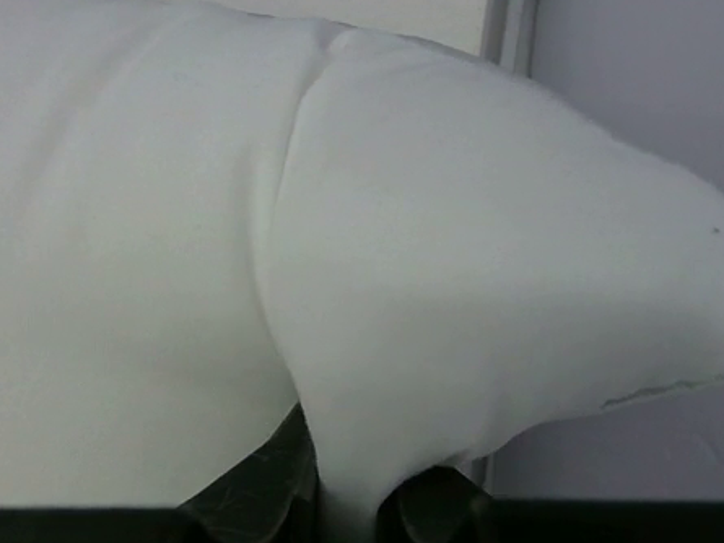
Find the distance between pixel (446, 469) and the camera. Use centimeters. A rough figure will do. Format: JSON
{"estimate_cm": 9}
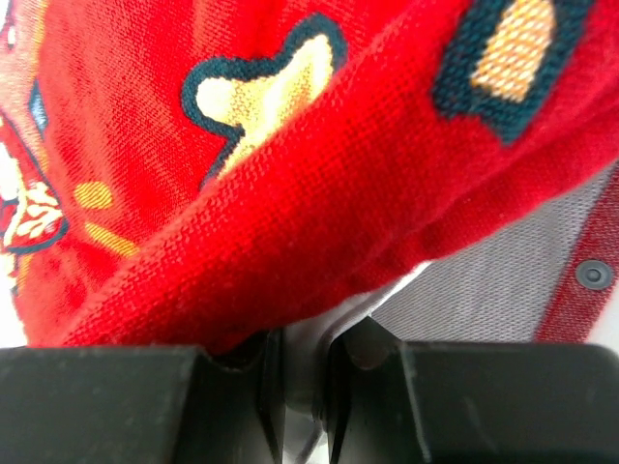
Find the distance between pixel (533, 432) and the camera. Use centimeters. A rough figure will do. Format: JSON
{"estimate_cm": 3}
